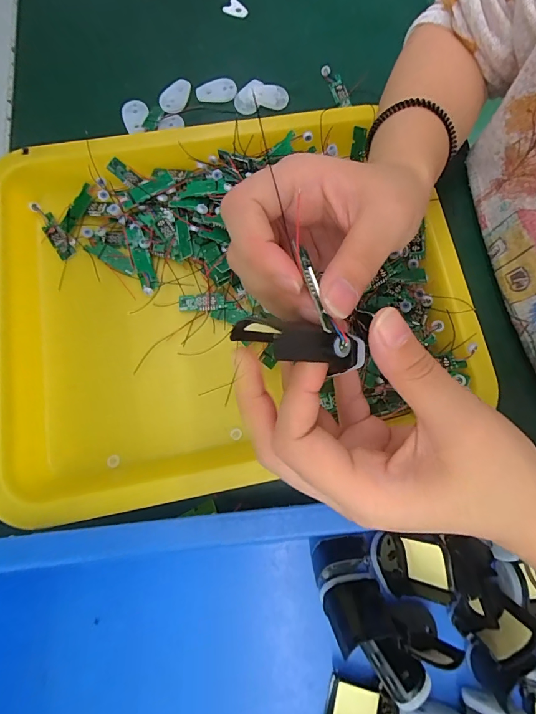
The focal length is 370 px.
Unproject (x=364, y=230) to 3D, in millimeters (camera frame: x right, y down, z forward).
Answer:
(39, -51, 142)

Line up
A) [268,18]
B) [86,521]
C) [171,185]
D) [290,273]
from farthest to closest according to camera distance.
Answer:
[268,18]
[171,185]
[86,521]
[290,273]

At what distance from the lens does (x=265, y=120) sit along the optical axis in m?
0.28

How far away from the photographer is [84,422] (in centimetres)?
28.2

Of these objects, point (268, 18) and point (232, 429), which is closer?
point (232, 429)

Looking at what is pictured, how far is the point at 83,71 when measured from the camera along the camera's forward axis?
333 mm

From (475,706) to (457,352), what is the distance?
205mm

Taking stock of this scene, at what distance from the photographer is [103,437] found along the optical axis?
278 mm

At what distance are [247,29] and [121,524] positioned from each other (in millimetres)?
433

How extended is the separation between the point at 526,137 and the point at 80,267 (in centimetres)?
32.9

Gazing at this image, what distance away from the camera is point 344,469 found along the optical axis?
0.14 metres

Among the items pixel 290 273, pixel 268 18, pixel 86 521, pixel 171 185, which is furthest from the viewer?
pixel 268 18

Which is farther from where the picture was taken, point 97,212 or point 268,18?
point 268,18

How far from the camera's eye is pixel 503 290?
0.883 ft

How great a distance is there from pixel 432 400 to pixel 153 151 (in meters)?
0.27

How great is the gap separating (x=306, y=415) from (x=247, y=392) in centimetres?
3.0

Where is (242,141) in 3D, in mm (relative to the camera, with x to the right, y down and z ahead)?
(-20, -171, 278)

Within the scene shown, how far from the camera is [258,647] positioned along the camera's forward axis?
25.5 centimetres

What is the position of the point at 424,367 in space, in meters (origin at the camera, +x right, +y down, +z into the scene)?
(0.055, 0.003, 0.131)

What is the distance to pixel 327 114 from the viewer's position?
27.4 centimetres

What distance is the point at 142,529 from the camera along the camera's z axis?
9.13 inches

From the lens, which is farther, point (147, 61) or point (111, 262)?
point (147, 61)
